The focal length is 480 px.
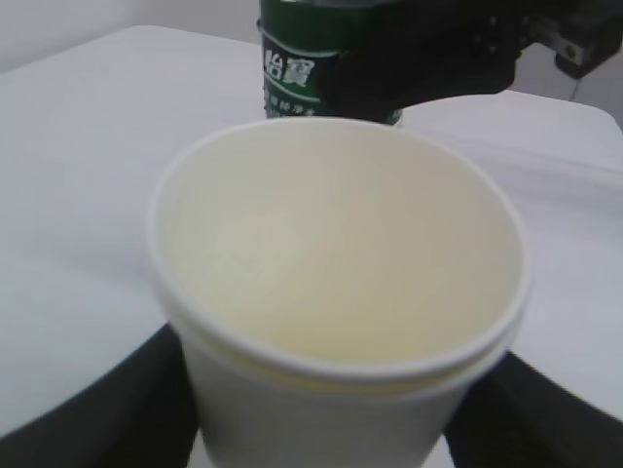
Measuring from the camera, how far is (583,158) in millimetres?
445

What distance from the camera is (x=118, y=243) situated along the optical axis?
276 millimetres

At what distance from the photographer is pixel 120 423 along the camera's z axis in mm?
72

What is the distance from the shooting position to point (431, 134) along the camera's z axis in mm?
465

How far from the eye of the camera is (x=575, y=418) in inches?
2.85

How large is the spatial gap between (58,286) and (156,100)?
0.875ft

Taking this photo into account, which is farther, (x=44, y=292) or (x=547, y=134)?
(x=547, y=134)

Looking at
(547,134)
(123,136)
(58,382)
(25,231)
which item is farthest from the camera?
(547,134)

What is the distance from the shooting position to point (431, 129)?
474 mm

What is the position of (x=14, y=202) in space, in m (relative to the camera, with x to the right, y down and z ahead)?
(-0.181, -0.010, 0.294)

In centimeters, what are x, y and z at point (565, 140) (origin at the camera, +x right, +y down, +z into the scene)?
(25.0, -7.6, 47.6)

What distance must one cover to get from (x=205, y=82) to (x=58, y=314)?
0.351 m

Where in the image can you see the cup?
(341, 253)

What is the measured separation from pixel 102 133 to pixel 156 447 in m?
0.351

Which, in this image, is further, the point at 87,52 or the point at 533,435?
the point at 87,52

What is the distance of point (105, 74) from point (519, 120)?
1.440 feet

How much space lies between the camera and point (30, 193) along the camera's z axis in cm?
30.5

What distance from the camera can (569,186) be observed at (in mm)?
398
